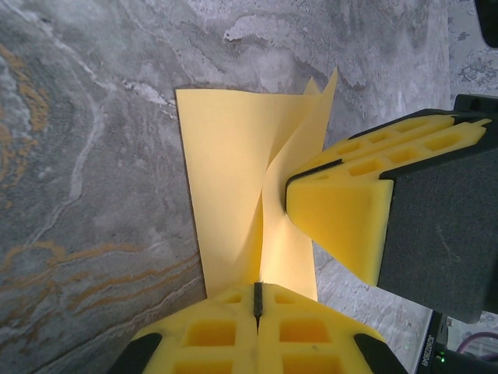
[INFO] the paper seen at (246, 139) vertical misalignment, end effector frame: up by 4 centimeters
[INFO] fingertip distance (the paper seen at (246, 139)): 5 centimeters
